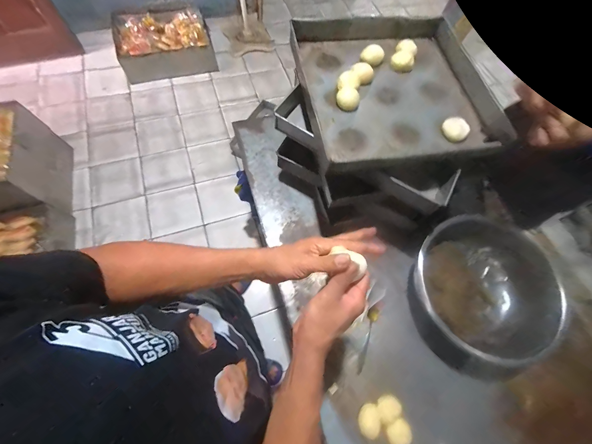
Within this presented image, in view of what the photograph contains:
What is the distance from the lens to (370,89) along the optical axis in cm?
67.0

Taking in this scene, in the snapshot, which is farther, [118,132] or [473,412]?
[118,132]

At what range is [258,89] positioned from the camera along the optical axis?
7.403 feet

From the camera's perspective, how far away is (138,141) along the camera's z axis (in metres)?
1.771

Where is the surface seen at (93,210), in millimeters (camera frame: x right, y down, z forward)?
(-1263, -71, 1549)

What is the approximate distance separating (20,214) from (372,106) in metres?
1.750

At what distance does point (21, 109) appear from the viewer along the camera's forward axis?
1.295 metres

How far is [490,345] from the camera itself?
2.182 feet

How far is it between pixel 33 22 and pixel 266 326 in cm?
268.7

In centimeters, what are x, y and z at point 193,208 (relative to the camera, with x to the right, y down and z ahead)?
(-64.8, -8.7, 157.8)

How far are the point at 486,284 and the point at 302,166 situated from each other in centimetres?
65.4

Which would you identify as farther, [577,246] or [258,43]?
[258,43]

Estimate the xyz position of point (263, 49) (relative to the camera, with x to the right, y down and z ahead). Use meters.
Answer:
(-0.285, -1.489, 2.148)

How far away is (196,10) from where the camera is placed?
2184 millimetres

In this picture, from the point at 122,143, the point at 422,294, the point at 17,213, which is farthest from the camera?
the point at 122,143

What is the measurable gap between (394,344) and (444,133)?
573mm

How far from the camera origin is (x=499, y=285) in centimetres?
72.1

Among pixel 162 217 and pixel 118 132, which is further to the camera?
pixel 118 132

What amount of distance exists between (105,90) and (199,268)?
2.365m

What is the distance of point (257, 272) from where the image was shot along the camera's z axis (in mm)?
346

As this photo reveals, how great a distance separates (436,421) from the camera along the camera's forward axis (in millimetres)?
603

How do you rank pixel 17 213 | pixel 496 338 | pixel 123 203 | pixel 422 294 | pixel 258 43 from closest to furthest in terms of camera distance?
pixel 422 294
pixel 496 338
pixel 17 213
pixel 123 203
pixel 258 43

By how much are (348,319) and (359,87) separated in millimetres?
611
